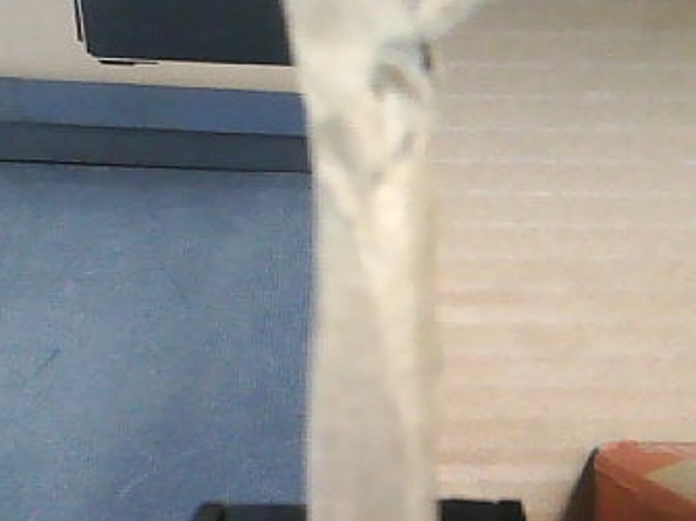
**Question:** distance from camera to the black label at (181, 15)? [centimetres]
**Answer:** Approx. 77.1 cm.

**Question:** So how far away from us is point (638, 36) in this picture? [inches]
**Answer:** Approx. 10.2 in.

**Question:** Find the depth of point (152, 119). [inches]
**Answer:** Approx. 31.3 in.

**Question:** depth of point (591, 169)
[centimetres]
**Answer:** Approx. 25.7 cm.

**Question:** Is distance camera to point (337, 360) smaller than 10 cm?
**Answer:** Yes.

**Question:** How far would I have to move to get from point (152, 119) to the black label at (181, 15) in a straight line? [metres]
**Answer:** Approx. 0.082 m.

